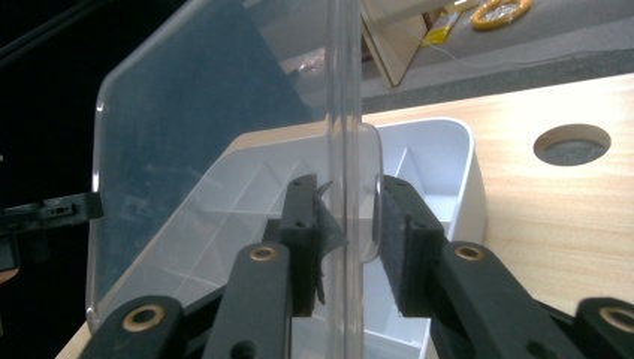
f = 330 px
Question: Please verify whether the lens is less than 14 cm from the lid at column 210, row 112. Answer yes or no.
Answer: no

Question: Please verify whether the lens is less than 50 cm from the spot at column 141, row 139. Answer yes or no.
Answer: yes

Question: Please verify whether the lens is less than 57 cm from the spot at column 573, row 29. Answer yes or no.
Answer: no

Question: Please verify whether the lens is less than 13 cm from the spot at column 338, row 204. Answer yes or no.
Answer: yes

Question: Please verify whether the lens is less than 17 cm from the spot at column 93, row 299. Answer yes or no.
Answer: no

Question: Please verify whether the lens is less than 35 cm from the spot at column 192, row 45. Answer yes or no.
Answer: yes

